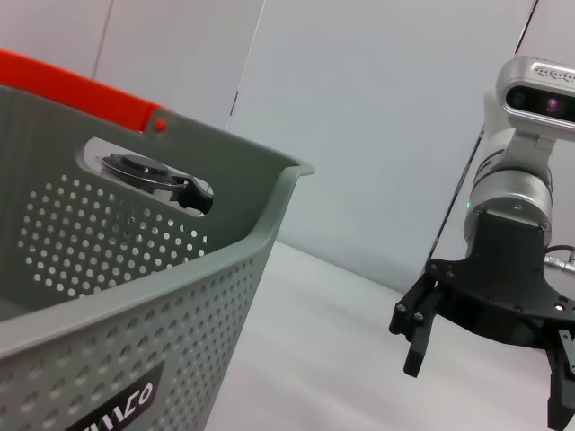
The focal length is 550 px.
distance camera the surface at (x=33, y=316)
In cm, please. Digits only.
13.5

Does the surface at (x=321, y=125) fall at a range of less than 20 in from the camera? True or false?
false

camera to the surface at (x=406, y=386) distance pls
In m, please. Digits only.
0.528

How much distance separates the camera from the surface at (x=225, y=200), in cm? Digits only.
36.7

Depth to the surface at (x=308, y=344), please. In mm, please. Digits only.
547

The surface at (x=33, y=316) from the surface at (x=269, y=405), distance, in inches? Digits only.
12.3

